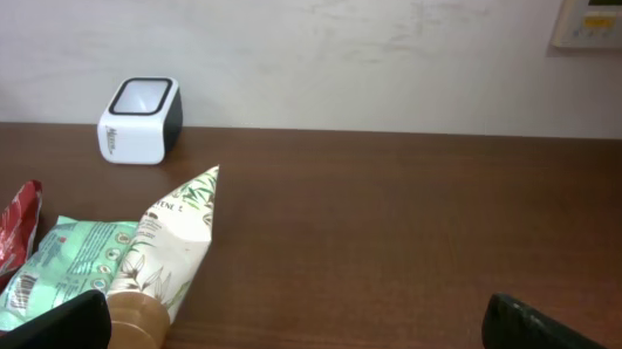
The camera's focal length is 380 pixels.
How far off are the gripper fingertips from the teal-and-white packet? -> About 272 millimetres
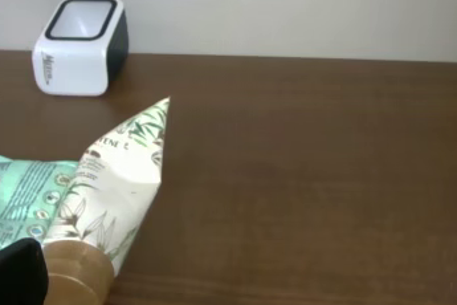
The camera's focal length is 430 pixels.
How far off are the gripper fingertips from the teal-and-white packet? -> About 272 millimetres
